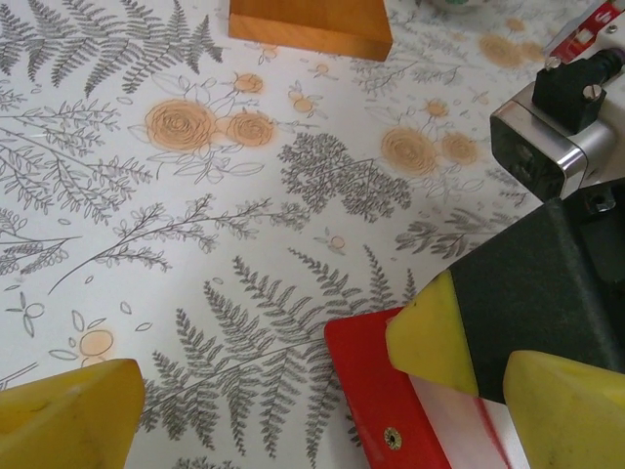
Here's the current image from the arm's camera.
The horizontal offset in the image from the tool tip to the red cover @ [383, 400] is 1.1 inches right.
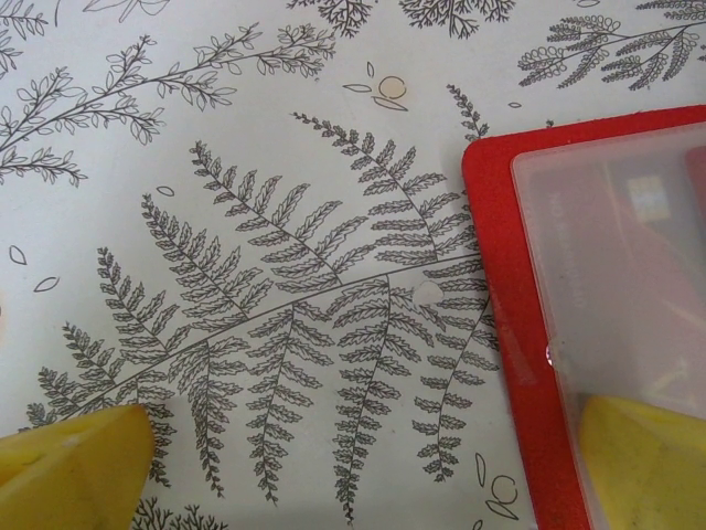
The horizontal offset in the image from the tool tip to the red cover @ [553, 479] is 1.6 inches right.
